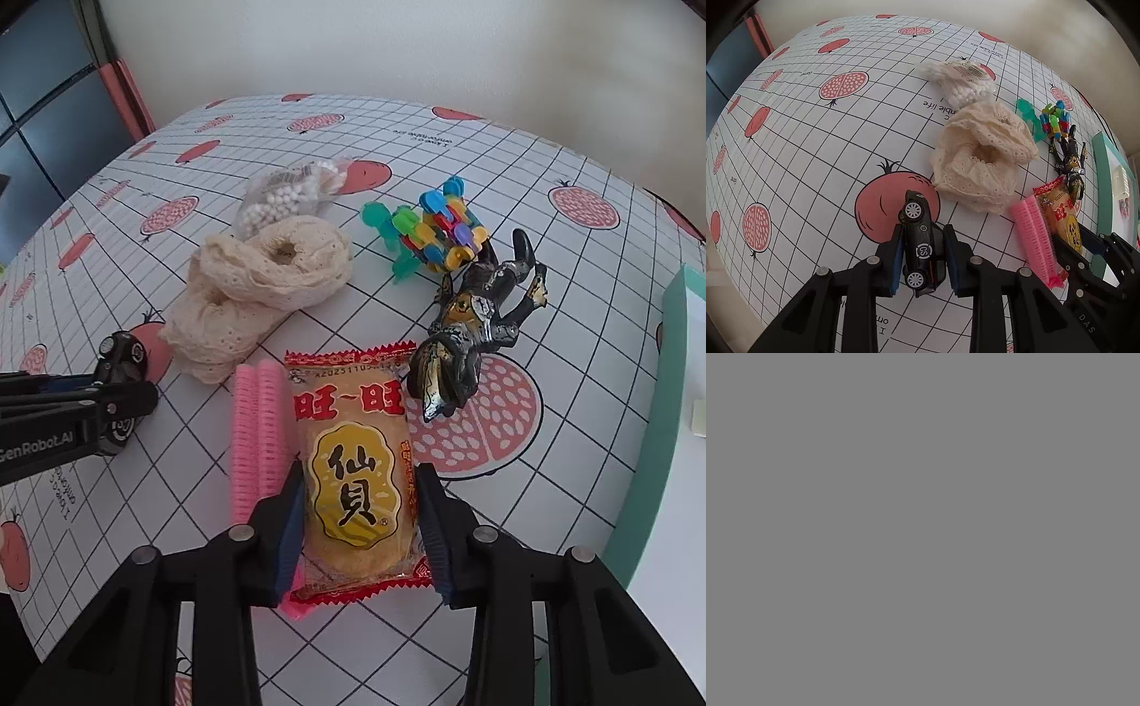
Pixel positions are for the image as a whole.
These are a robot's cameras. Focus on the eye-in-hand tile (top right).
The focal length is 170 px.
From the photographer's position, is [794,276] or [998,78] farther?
[998,78]

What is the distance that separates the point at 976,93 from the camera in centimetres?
13.8

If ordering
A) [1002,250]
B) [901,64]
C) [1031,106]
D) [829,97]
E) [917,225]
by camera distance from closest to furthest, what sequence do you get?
[917,225], [1002,250], [1031,106], [829,97], [901,64]

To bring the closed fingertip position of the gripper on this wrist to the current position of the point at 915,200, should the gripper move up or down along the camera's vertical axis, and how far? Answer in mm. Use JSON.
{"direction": "up", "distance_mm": 26}

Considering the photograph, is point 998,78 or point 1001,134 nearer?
point 1001,134

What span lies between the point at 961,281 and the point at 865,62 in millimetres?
278

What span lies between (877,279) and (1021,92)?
0.901 feet

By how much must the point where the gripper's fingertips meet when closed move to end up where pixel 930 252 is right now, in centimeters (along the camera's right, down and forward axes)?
(0.5, 0.5, -3.6)

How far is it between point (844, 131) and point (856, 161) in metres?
0.040

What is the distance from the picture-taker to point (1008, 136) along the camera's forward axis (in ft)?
0.347

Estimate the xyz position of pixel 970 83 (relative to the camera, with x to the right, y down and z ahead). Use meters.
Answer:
(0.048, -0.103, 0.137)

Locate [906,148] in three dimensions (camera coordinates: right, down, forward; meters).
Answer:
(-0.014, -0.034, 0.147)

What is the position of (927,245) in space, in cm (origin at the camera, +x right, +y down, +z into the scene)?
(0.3, 3.5, 9.6)

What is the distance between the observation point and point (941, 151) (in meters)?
0.127

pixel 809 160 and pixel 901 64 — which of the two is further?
pixel 901 64

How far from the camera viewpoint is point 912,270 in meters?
0.090

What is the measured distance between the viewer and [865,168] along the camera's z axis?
0.141 metres

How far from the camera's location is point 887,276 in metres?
0.069

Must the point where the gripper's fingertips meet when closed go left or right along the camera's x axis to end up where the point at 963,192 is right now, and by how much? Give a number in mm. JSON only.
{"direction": "right", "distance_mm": 30}

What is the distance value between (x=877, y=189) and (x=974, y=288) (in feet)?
0.343

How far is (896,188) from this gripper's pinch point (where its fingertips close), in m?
0.040

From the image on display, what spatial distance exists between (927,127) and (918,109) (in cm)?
2.7

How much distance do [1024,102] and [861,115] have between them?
0.182m

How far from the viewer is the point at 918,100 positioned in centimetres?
16.5

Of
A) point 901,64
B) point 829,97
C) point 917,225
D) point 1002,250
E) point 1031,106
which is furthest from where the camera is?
point 901,64

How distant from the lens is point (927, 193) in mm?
136

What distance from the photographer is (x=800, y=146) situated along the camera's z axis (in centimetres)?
14.5
